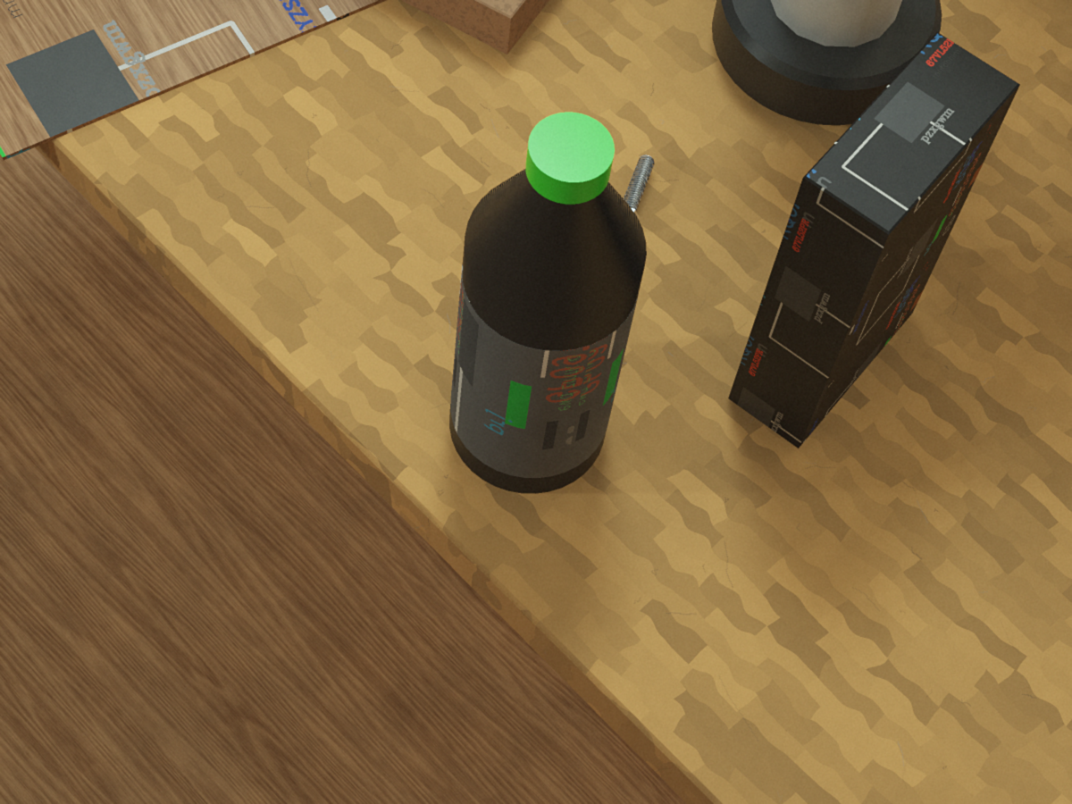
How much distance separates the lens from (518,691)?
5.156 ft

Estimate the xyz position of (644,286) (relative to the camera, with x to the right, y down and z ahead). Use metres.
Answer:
(0.049, -0.053, 0.887)

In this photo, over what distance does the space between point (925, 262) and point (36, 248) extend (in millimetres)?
1102

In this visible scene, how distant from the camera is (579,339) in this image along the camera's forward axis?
0.722 metres

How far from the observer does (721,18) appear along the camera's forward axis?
0.936 meters

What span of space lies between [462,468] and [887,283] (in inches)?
7.75

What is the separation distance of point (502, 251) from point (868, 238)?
13.5 cm

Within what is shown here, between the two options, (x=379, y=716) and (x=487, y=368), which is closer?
(x=487, y=368)

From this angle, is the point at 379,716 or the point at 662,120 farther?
the point at 379,716

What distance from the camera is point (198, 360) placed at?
1.697 meters

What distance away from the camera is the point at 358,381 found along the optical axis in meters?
0.851

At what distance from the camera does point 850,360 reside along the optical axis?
0.818 meters

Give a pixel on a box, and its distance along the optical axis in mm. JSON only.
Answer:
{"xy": [868, 235], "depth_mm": 714}

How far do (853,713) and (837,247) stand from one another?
19.6 centimetres

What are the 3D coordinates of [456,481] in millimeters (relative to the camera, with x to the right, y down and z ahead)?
(-34, 34, 831)

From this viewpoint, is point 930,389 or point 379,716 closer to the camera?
point 930,389

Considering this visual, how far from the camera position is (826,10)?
0.900 meters

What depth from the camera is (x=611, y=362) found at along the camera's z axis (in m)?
0.757
